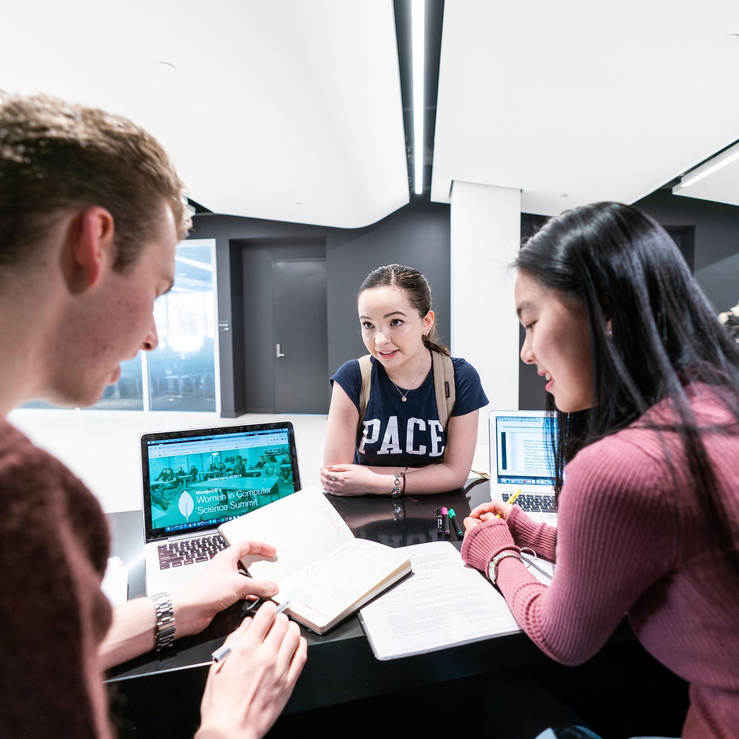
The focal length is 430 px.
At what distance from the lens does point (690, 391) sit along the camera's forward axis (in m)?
0.60

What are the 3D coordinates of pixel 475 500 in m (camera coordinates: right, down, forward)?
(0.34, 0.42, 1.36)

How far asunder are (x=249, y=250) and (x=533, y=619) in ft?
21.8

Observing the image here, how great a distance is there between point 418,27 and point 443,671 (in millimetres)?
3165

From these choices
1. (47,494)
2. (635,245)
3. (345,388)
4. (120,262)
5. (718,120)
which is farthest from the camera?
(718,120)

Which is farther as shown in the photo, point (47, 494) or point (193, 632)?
point (193, 632)

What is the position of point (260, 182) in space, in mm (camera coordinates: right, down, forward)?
(-1183, -2033, 4672)

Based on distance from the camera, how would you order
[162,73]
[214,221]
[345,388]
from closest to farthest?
[345,388] < [162,73] < [214,221]

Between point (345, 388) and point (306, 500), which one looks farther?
point (345, 388)

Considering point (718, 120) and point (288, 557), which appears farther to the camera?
point (718, 120)

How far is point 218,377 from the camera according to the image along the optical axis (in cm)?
635

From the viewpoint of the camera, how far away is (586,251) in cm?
66

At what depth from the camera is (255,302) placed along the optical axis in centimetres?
663

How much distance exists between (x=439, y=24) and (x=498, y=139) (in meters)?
1.03

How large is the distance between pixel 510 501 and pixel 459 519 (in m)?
0.16

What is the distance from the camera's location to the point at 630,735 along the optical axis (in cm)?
121

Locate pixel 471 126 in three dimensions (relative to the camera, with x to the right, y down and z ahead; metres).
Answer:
(0.86, -2.05, 3.62)

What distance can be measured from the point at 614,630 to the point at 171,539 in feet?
3.15

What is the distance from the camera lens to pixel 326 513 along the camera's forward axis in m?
1.00

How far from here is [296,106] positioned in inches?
126

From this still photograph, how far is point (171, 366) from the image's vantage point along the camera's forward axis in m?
6.67

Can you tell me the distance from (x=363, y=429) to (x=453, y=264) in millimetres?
3787

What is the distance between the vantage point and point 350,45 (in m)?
2.60
